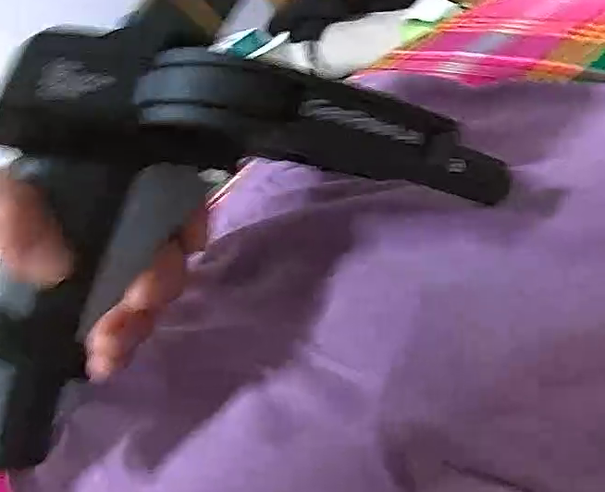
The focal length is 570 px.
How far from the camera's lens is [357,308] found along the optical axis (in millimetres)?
202

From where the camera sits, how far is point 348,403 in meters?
0.174

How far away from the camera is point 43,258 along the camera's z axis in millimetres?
136

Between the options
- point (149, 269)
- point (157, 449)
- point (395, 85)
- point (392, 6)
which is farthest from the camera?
point (392, 6)

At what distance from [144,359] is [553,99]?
0.222 m

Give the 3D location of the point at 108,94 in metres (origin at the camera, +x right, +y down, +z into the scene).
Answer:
(-0.045, -0.036, 0.123)

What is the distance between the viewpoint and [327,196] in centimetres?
26.1

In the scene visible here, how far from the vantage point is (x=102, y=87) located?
0.122 m

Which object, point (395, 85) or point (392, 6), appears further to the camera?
point (392, 6)

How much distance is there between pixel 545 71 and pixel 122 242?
0.259 meters

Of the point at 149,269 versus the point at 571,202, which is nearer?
the point at 149,269

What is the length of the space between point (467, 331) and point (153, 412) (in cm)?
13.4

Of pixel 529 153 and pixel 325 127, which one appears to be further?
pixel 529 153

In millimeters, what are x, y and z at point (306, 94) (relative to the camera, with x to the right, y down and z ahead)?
(0, -36, 132)

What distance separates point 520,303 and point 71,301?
5.20 inches

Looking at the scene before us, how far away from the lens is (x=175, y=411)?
217mm

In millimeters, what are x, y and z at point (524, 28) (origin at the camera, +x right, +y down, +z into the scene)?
(145, -165, 368)

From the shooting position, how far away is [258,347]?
21.5cm

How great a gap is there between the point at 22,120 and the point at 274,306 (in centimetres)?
13.5

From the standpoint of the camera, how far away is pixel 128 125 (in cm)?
12.7

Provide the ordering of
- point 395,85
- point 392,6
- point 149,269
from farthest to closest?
point 392,6
point 395,85
point 149,269

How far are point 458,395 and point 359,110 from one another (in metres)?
0.081

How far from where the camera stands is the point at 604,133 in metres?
0.212
